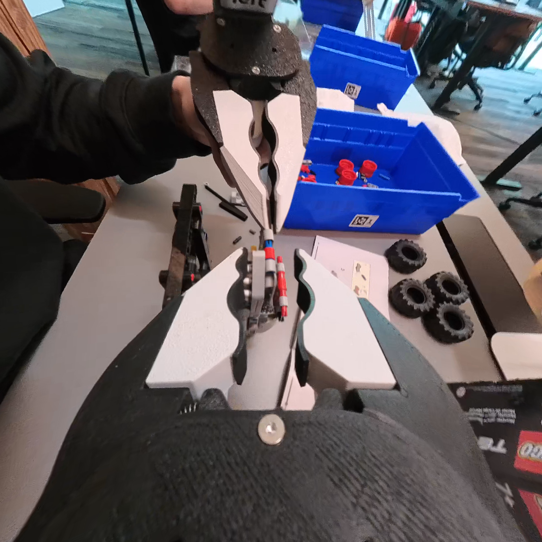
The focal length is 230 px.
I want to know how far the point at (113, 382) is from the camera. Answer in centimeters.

6.2

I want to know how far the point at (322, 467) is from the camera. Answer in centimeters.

4.4

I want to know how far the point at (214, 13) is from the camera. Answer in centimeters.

16.0

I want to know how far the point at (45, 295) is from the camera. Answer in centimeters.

25.2

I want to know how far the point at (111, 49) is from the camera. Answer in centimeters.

225.6

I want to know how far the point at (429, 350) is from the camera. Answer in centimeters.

30.9

